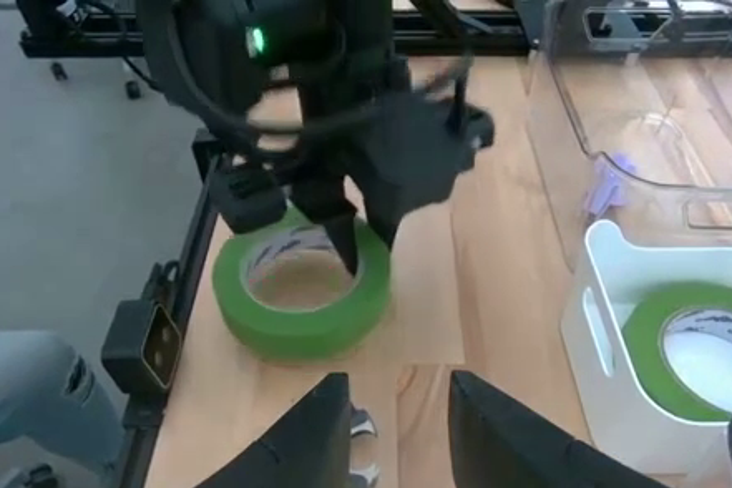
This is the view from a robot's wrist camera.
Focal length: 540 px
### How far are the tips of the gripper jaws from the green tape at pixel x=704, y=307?
[A] 33.0 cm
[B] 51.7 cm
A

